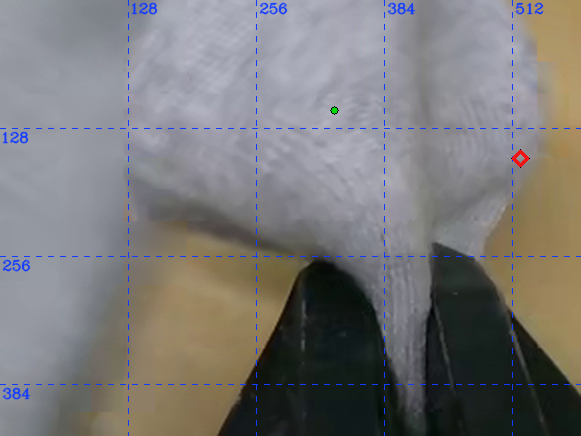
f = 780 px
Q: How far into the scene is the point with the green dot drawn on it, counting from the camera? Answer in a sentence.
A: The point with the green dot drawn on it has a depth from the camera of 81 mm.
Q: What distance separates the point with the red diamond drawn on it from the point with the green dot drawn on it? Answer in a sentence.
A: The 3D distance between the point with the red diamond drawn on it and the point with the green dot drawn on it comes to 31 mm.
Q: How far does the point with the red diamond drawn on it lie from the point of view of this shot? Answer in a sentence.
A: Along the camera's viewing axis, the point with the red diamond drawn on it is 98 mm out.
